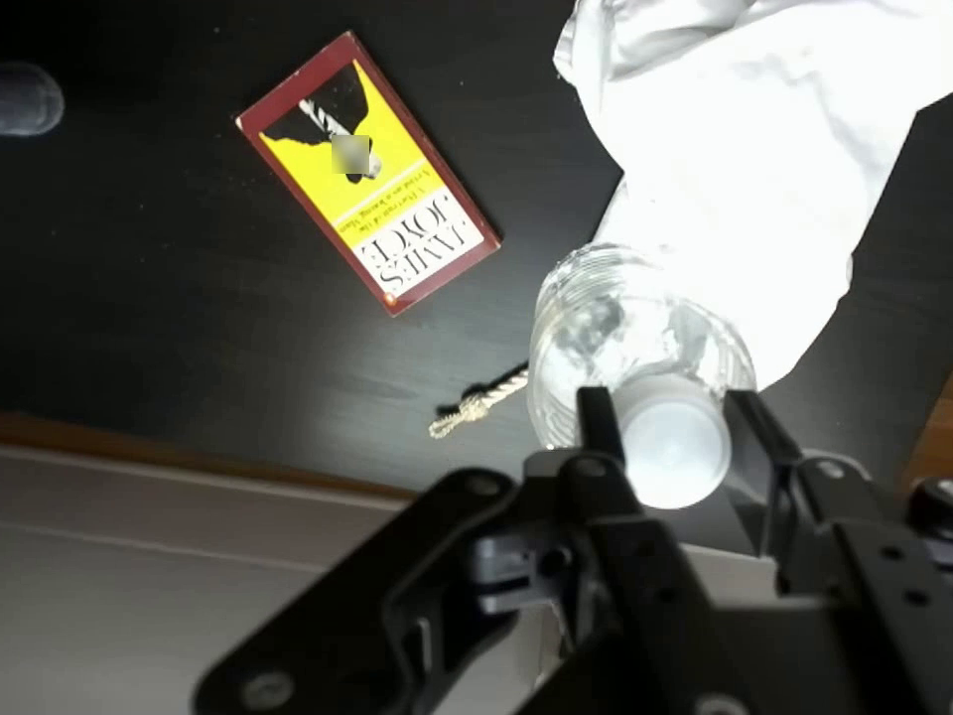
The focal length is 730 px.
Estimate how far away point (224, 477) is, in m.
1.193
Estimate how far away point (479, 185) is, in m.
0.545
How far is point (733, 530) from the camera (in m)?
0.667
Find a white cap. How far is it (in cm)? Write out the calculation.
Pixel: (675, 435)
Endpoints: (663, 375), (687, 505)
Size in pixels = √((687 − 663)² + (505 − 375)²) = 132 px
Physical size ≈ 3.0 cm
Distance = focal length × physical size ÷ size in pixels = 730 × 3.0 ÷ 132 = 16.6 cm
